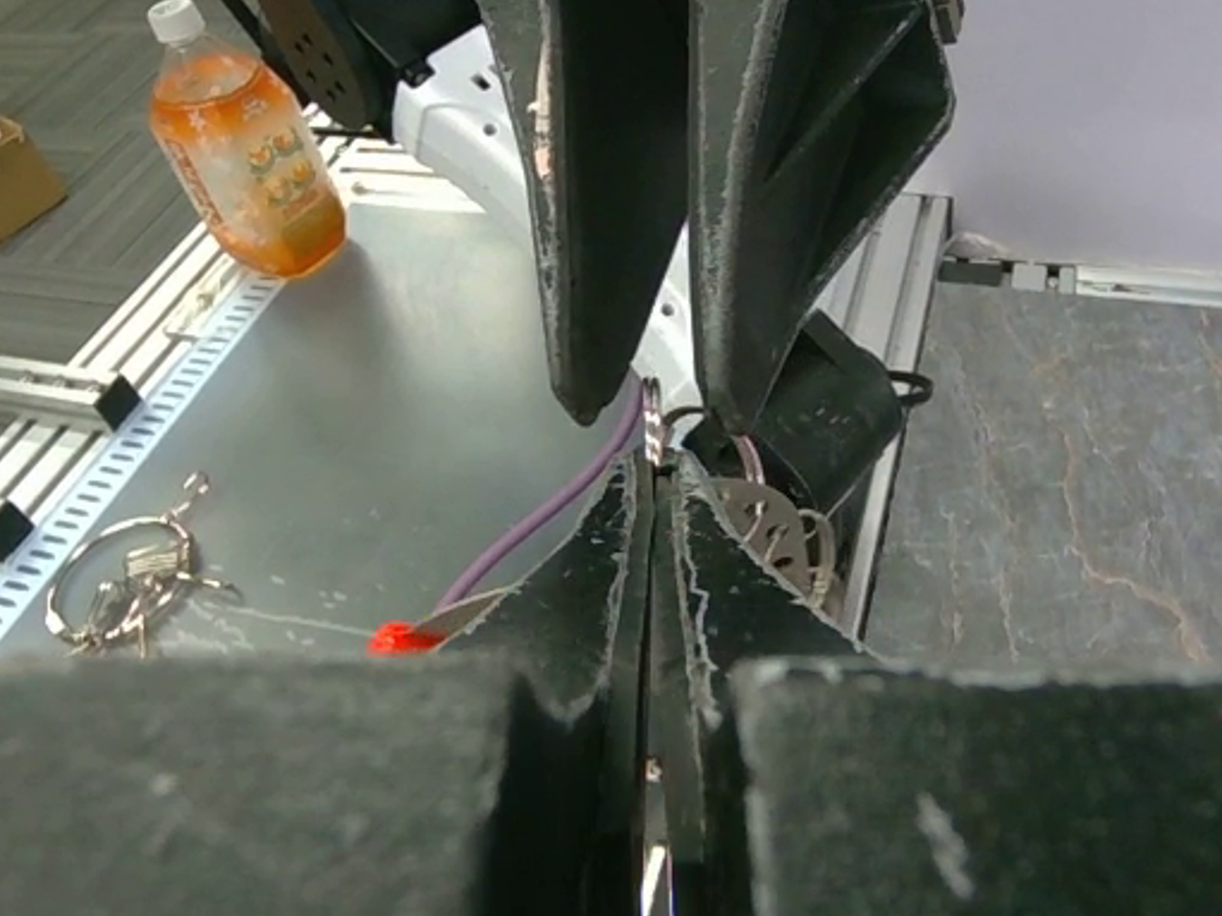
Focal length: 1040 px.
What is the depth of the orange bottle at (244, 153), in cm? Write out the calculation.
Real size ≈ 20.4 cm
Endpoints: (157, 2), (313, 271)
Apparent size = √((313 − 157)² + (271 − 2)²) = 311 px
Depth = focal length × real size ÷ apparent size = 1040 × 20.4 ÷ 311 = 68.2 cm
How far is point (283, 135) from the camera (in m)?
0.697
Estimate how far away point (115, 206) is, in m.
2.316
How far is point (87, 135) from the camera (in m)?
2.581
